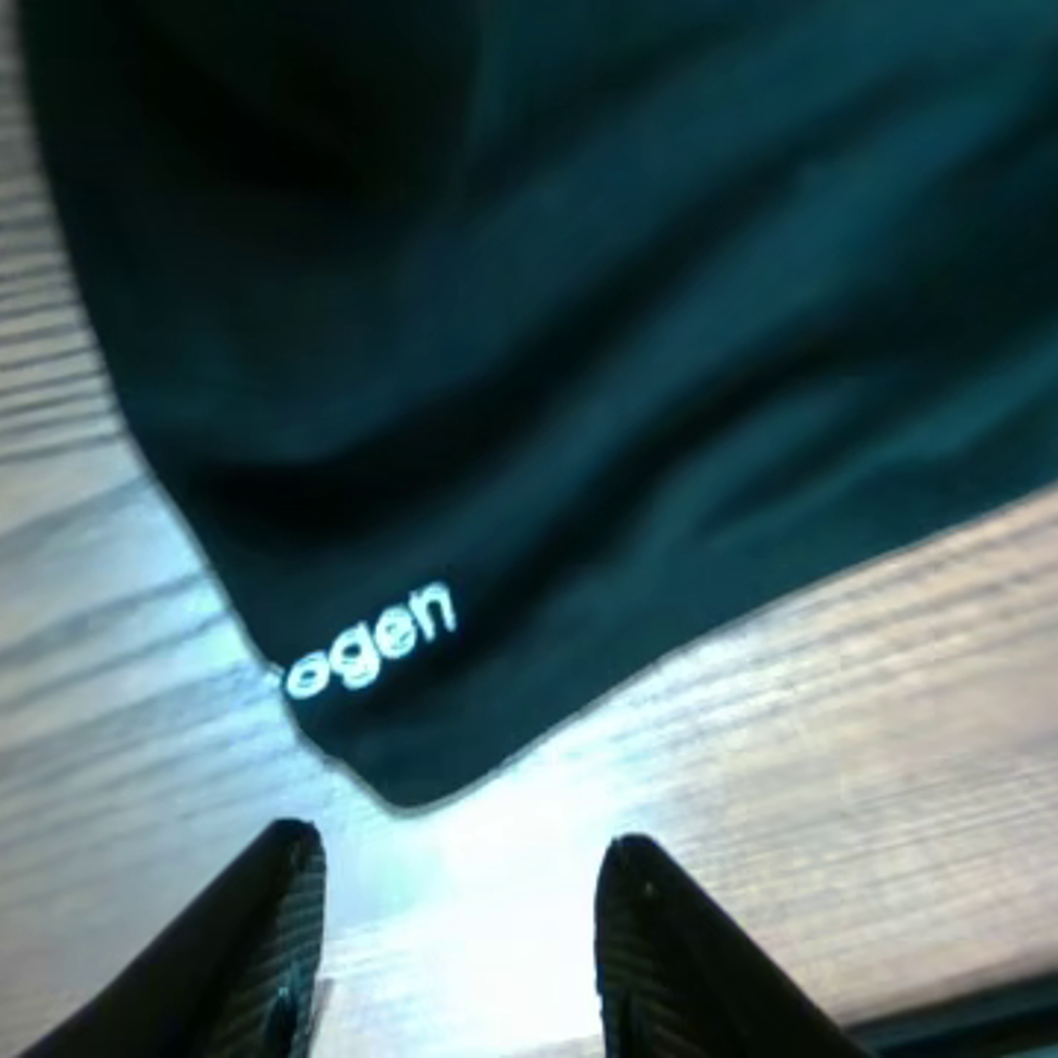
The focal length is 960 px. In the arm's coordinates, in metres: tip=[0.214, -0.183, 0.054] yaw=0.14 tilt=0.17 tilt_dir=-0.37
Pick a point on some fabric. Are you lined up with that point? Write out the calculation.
Fabric: pixel (618, 298)
Where the gripper would land: (403, 547)
Offset right in the image ≈ 0.031 m
Offset up in the image ≈ 0.038 m
Image right, in the arm's axes = (cos(yaw), sin(yaw)) = (cos(0.14), sin(0.14)) = (0.990, 0.140)
Image up, in the arm's axes = (-sin(yaw), cos(yaw)) = (-0.140, 0.990)
Move = offset right × image right + offset up × image up = 0.031 × (0.990, 0.140) + 0.038 × (-0.140, 0.990) = (0.025, 0.042) m
New position = tip + move = (0.214, -0.183) + (0.025, 0.042) = (0.239, -0.141) m
Distance to move = √(0.025² + 0.042²) = 0.049 m
Lined up (within 0.02 m)? 0.049 ≥ 0.02, so no
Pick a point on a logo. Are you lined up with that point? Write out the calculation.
Logo: pixel (383, 642)
Where the gripper would land: (403, 547)
Offset right in the image ≈ -0.004 m
Offset up in the image ≈ -0.020 m
Image right, in the arm's axes = (cos(yaw), sin(yaw)) = (cos(0.14), sin(0.14)) = (0.990, 0.140)
Image up, in the arm's axes = (-sin(yaw), cos(yaw)) = (-0.140, 0.990)
Move = offset right × image right + offset up × image up = -0.004 × (0.990, 0.140) + (-0.020) × (-0.140, 0.990) = (-0.001, -0.020) m
New position = tip + move = (0.214, -0.183) + (-0.001, -0.020) = (0.213, -0.203) m
Distance to move = √((-0.001)² + (-0.020)²) = 0.02002 m
Lined up (within 0.02 m)? 0.02002 ≥ 0.02, so no
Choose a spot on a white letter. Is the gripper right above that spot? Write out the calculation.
White letter: pixel (310, 674)
Where the gripper would land: (403, 547)
Offset right in the image ≈ -0.017 m
Offset up in the image ≈ -0.026 m
Image right, in the arm's axes = (cos(yaw), sin(yaw)) = (cos(0.14), sin(0.14)) = (0.990, 0.140)
Image up, in the arm's axes = (-sin(yaw), cos(yaw)) = (-0.140, 0.990)
Move = offset right × image right + offset up × image up = -0.017 × (0.990, 0.140) + (-0.026) × (-0.140, 0.990) = (-0.013, -0.028) m
New position = tip + move = (0.214, -0.183) + (-0.013, -0.028) = (0.201, -0.211) m
Distance to move = √((-0.013)² + (-0.028)²) = 0.031 m
Lined up (within 0.02 m)? 0.031 ≥ 0.02, so no
